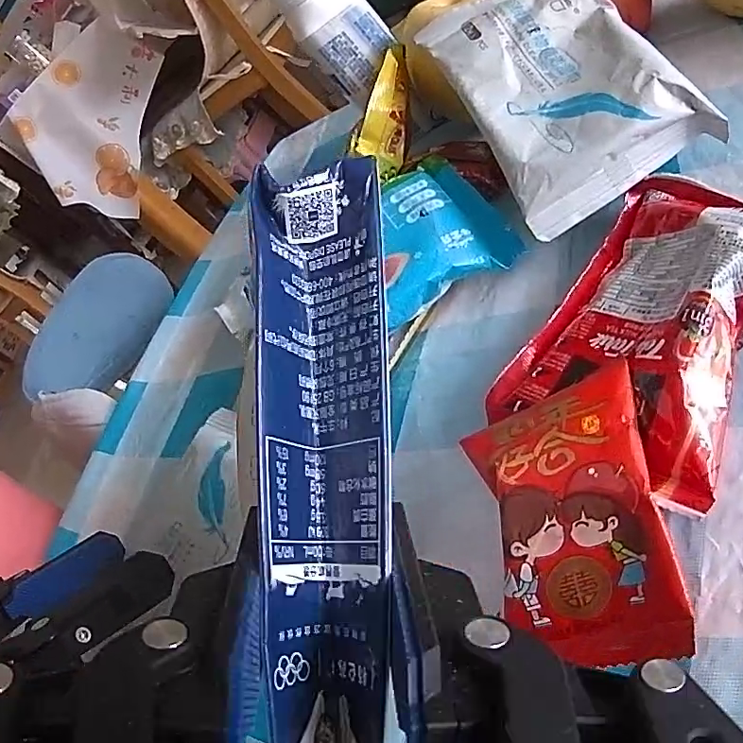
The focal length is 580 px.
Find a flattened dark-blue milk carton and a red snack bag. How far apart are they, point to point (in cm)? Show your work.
Flattened dark-blue milk carton: pixel (321, 366), depth ~ 11.0 cm
Red snack bag: pixel (676, 319), depth ~ 13.4 cm
Gap across the image ~ 9.5 cm
Depth gap = 13.4 - 11.0 = 2.4 cm
Straight-line distance = sqrt(gap across the image**2 + depth gap**2) = sqrt(9.5**2 + 2.4**2) = 9.8 cm
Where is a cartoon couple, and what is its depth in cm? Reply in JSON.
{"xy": [581, 527], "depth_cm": 12.3}
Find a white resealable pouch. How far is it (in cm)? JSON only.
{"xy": [562, 92], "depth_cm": 20.0}
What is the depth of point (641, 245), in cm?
17.3
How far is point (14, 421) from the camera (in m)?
2.570
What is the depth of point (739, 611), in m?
0.103
